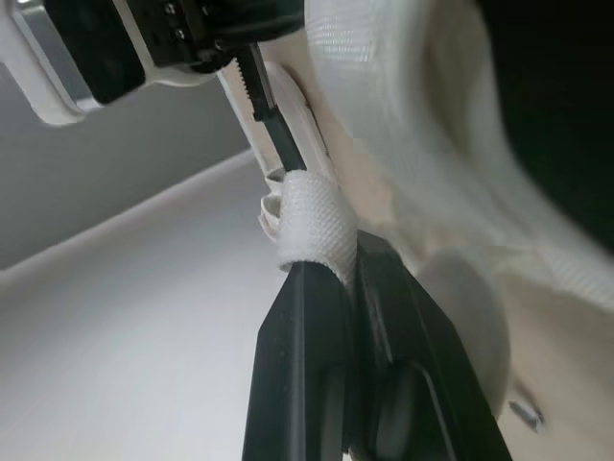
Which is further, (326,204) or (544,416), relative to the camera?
(544,416)

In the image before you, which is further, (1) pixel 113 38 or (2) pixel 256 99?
(2) pixel 256 99

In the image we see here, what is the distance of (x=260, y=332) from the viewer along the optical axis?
65mm

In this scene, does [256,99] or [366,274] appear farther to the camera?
[256,99]

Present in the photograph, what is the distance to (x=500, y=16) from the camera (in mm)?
73

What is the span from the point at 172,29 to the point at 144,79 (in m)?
0.024

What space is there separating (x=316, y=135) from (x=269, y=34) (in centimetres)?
17.4

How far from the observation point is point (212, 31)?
0.165 m

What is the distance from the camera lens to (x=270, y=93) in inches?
8.29

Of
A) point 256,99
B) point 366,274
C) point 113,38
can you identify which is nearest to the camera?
point 366,274

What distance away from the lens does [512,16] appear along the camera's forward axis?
72 millimetres

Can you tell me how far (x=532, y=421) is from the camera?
265mm

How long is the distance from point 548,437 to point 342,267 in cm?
27.5

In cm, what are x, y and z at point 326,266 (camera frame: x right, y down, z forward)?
(0.3, 0.7, 7.2)

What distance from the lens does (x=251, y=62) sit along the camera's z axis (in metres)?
0.199

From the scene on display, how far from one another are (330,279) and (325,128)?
272 mm

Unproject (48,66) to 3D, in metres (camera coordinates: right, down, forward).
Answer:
(-0.084, -0.052, 0.122)

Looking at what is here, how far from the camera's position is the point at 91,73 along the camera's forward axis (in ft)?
0.419

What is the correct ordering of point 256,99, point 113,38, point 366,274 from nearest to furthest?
point 366,274 < point 113,38 < point 256,99

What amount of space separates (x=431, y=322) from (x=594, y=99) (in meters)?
0.052

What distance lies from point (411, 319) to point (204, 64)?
16.9 centimetres

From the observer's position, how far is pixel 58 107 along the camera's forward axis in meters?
0.131

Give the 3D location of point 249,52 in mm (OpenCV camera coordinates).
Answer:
(-30, -87, 190)
